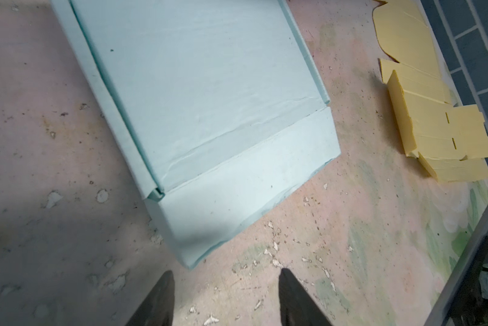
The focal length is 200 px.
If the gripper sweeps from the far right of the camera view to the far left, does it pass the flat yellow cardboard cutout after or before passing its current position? before
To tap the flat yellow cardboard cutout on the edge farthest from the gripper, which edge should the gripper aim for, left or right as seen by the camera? right
